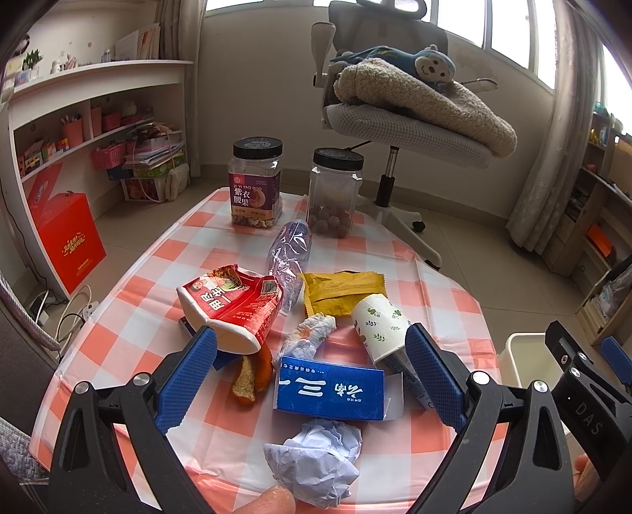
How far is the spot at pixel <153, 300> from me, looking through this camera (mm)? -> 311 millimeters
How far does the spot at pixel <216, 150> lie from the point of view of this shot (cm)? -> 124.5 centimeters
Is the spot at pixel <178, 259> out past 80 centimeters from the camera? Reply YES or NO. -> NO
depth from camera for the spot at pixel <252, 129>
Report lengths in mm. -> 1163 millimeters
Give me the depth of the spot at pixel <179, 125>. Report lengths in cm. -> 105.7 centimeters
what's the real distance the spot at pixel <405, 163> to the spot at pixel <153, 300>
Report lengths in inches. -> 51.5 inches
